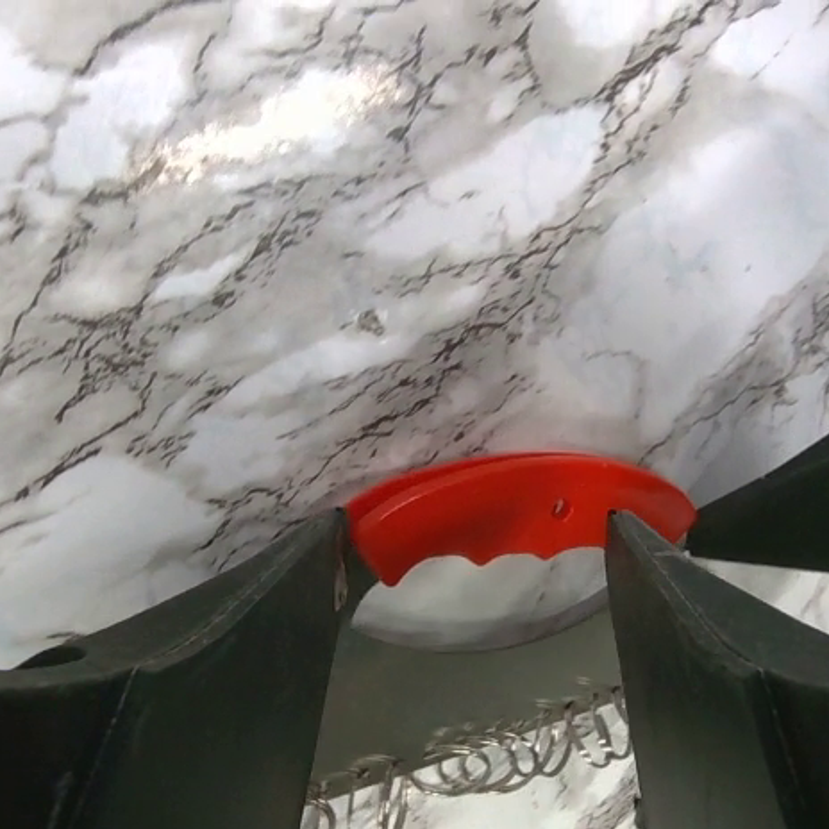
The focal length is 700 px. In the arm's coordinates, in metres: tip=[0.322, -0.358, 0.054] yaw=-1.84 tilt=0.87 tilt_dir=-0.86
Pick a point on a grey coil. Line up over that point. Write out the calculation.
Grey coil: at (470, 760)
Where the gripper would land: (439, 507)
Error right in the picture ≈ 0.020 m
Error up in the picture ≈ -0.086 m
Picture right, in the arm's axes = (cos(yaw), sin(yaw)) = (cos(-1.84), sin(-1.84)) = (-0.266, -0.964)
Picture up, in the arm's axes = (-sin(yaw), cos(yaw)) = (0.964, -0.266)
Move = error right × picture right + error up × picture up = 0.020 × (-0.266, -0.964) + (-0.086) × (0.964, -0.266) = (-0.088, 0.004) m
Goal = tip + move = (0.322, -0.358) + (-0.088, 0.004) = (0.234, -0.354) m
Distance to move = √((-0.088)² + 0.004²) = 0.088 m
Lined up before the move (within 0.02 m)? 0.088 ≥ 0.02, so no
